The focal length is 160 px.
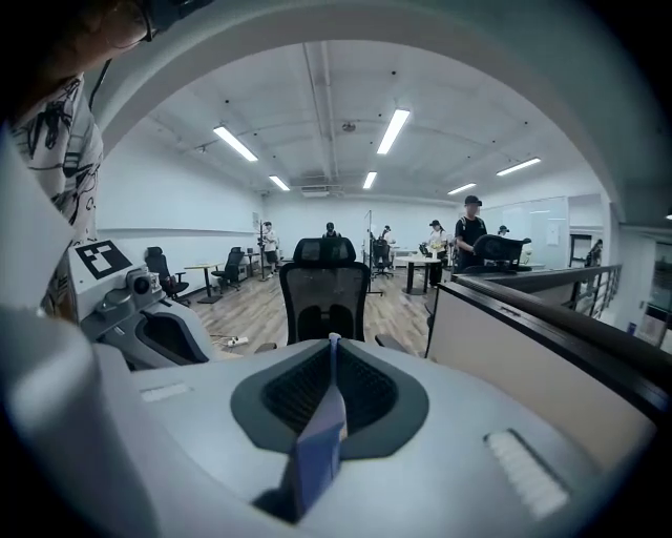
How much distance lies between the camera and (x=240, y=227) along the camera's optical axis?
4.485m

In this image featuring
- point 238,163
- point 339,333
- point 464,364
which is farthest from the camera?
point 238,163

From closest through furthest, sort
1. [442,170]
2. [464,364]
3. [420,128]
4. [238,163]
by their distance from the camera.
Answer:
[464,364], [420,128], [238,163], [442,170]

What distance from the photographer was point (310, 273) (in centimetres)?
91.6

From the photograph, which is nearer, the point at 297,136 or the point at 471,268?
the point at 471,268

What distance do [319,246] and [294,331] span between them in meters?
0.516

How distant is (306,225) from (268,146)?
2.801 m

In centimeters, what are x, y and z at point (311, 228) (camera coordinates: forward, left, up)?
(544.5, 85.4, 120.2)

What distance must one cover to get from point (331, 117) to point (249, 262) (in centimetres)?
444.0

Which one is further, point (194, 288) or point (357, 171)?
point (357, 171)

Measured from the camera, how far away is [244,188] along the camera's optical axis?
4.441m

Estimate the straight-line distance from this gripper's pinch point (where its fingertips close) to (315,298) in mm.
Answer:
811

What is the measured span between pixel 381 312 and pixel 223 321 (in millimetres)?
2437

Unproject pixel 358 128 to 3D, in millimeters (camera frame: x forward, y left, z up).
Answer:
(2817, -495, 2906)

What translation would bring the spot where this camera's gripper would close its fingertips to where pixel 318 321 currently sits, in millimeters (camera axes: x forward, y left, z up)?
(767, 91, -280)

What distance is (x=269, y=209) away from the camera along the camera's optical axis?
5.530 meters

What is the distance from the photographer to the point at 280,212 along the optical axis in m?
5.505

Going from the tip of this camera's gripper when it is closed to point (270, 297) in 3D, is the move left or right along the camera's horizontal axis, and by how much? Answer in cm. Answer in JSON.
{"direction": "left", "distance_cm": 133.1}

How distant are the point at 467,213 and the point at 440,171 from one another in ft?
13.830

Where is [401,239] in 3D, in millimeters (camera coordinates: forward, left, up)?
(5400, -2355, 852)

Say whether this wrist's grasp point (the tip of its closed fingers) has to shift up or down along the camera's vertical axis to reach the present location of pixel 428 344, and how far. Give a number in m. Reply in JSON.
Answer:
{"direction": "down", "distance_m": 0.233}

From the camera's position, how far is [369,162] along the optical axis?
4.308 m

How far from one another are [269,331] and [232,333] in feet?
1.575

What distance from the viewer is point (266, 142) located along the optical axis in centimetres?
296.2

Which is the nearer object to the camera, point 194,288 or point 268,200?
point 194,288

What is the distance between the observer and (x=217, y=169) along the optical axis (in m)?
3.199

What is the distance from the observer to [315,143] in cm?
315.9
